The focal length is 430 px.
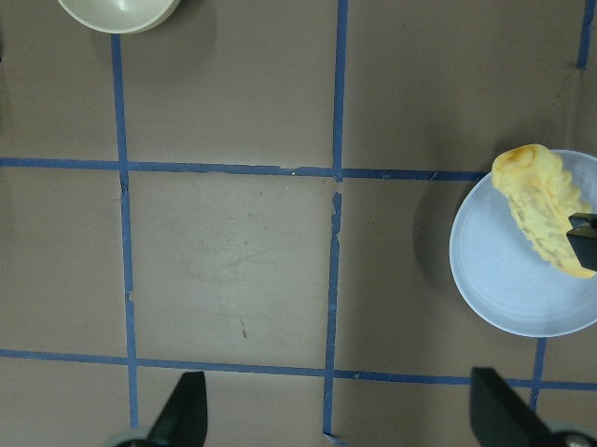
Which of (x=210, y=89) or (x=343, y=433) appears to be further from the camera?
(x=343, y=433)

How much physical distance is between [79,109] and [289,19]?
0.817ft

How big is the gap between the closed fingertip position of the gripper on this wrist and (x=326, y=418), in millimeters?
410

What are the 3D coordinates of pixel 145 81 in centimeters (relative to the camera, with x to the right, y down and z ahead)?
(-16.8, -15.6, 46.7)

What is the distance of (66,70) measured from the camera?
0.469 meters

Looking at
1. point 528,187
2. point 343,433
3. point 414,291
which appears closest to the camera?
point 528,187

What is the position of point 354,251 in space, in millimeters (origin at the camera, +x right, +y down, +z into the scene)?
(61, 30, 489)

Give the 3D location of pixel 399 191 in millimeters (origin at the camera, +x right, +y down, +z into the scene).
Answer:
(108, -37, 473)

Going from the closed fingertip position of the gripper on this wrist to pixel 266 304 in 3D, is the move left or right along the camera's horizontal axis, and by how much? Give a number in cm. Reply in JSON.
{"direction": "left", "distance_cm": 5.3}

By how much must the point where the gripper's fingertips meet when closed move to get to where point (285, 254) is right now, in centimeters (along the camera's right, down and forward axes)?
(-3.0, -2.4, 33.4)

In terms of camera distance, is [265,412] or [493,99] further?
[265,412]

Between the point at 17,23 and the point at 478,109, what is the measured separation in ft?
1.644

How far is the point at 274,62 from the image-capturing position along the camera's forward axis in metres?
0.456

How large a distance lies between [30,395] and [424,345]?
496mm

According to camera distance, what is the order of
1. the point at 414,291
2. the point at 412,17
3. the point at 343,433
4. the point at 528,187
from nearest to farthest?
1. the point at 528,187
2. the point at 412,17
3. the point at 414,291
4. the point at 343,433

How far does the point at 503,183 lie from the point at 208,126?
1.021 feet

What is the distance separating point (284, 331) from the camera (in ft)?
1.676

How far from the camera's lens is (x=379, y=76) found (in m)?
0.452

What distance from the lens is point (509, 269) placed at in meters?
0.479

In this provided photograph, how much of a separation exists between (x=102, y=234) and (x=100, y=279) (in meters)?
0.056

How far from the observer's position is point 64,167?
0.489 meters

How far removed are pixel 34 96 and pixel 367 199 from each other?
1.266ft

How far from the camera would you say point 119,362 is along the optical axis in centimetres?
53.1

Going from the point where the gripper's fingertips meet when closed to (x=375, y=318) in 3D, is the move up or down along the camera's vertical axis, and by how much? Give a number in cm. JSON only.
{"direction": "down", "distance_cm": 5.0}

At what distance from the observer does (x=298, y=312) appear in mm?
506

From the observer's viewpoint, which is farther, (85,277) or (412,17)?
(85,277)

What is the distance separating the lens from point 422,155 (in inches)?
18.29
